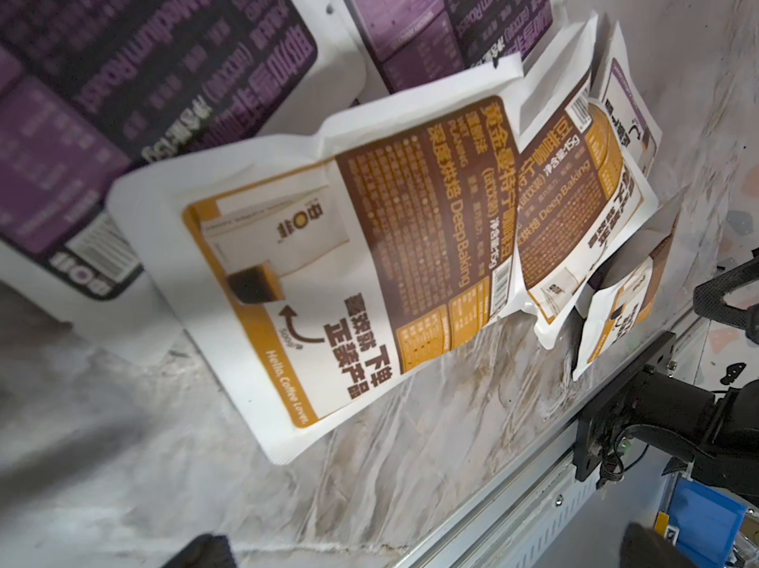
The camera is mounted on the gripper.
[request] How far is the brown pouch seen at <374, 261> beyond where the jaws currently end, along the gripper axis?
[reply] 53 millimetres
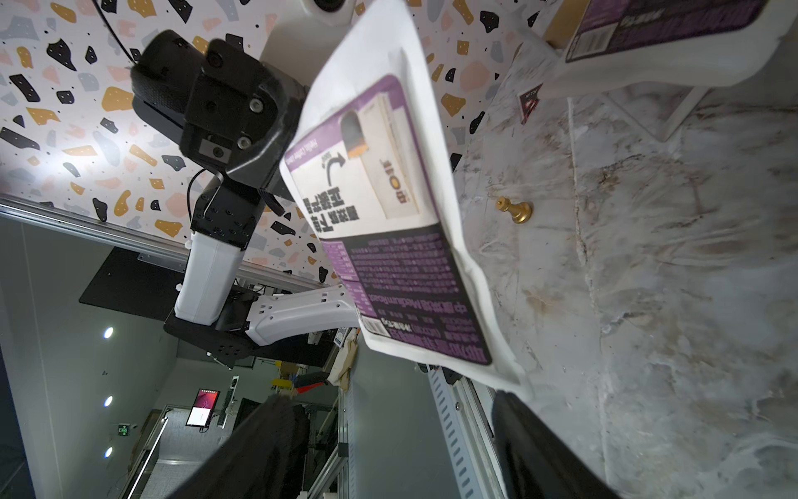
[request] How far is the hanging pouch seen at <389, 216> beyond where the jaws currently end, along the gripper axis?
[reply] 40 millimetres
